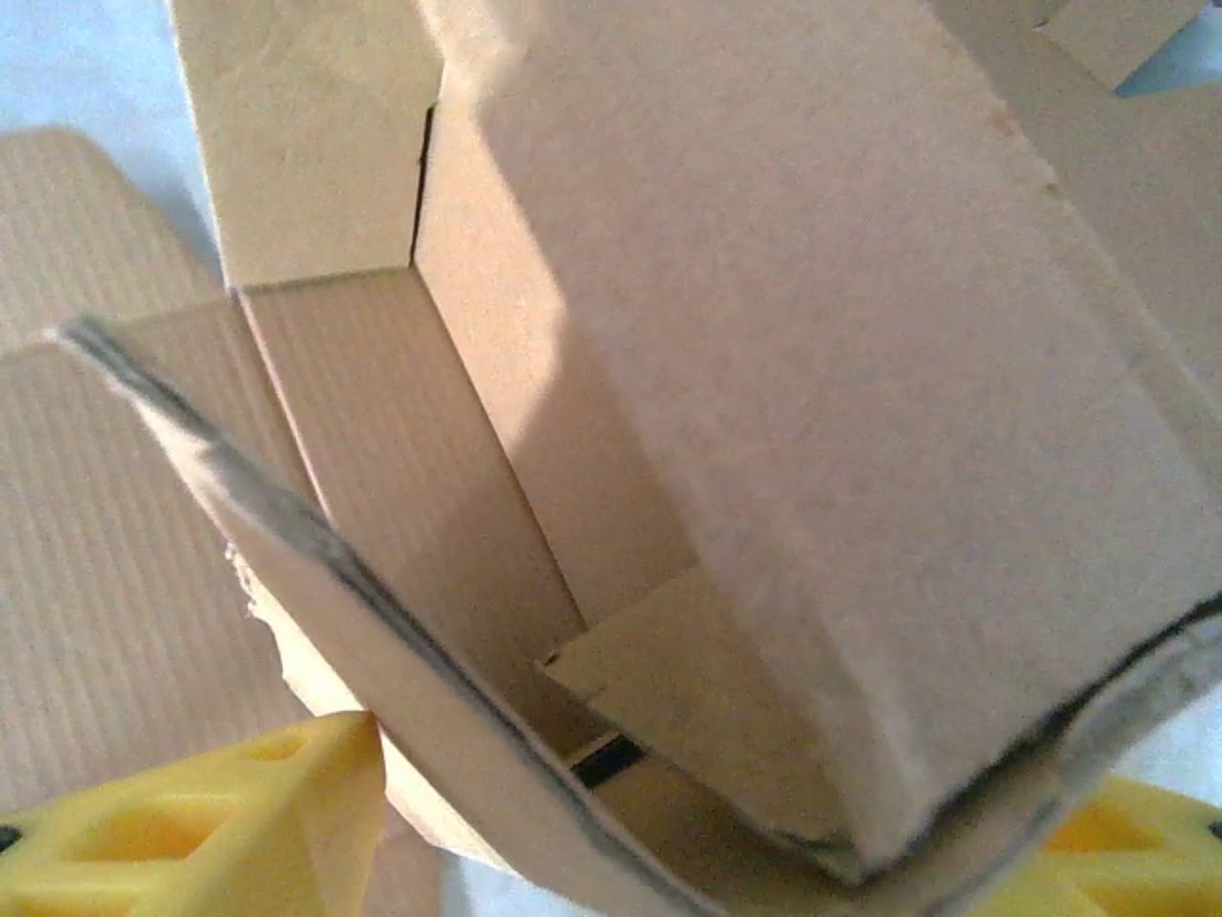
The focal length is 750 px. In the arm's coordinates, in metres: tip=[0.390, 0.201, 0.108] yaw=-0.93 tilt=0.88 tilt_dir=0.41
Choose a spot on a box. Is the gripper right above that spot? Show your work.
Box: at (948, 558)
Going straight down, the gripper lands at: (503, 766)
Offset right in the image ~ 0.015 m
Offset up in the image ~ 0.013 m
Image right, in the arm's axes = (cos(yaw), sin(yaw)) = (cos(-0.93), sin(-0.93)) = (0.598, -0.802)
Image up, in the arm's axes = (-sin(yaw), cos(yaw)) = (0.802, 0.598)
Move = offset right * image right + offset up * image up = 0.015 * (0.598, -0.802) + 0.013 * (0.802, 0.598) = (0.019, -0.004) m
Goal = tip + move = (0.390, 0.201) + (0.019, -0.004) = (0.409, 0.197) m
Distance to move = sqrt(0.019**2 + (-0.004)**2) = 0.019 m
Lined up (within 0.02 m)? 0.019 < 0.02, so yes
